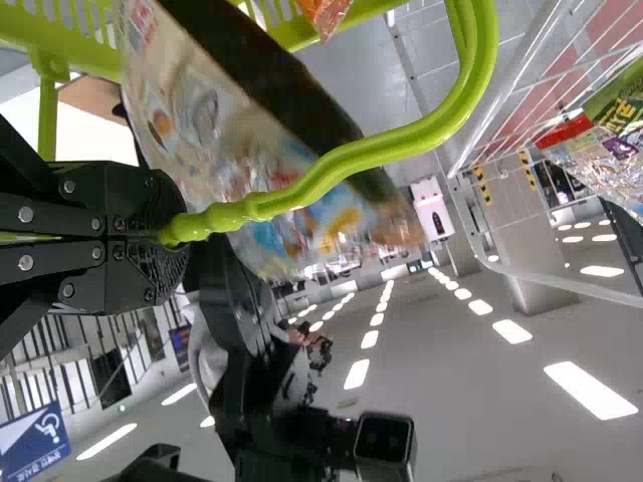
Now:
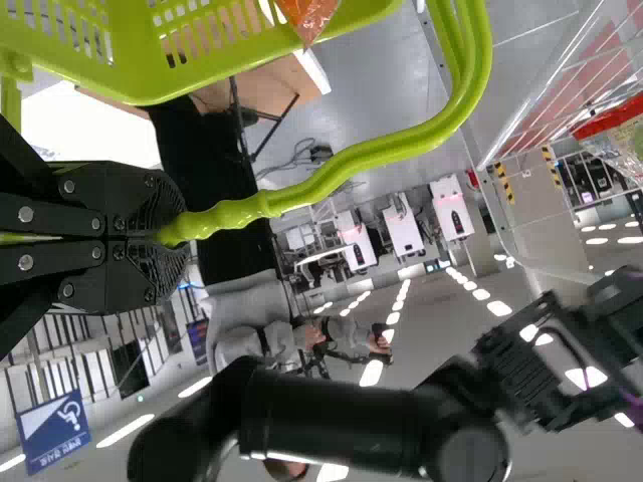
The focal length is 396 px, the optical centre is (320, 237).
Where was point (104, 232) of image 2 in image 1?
on the gripper
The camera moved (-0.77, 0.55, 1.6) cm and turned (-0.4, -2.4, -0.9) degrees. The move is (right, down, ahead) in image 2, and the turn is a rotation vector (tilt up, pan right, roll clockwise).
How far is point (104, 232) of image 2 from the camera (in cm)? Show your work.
Same point in image 1: it moves with the camera, so can't triangulate
Estimated depth: about 17.4 cm
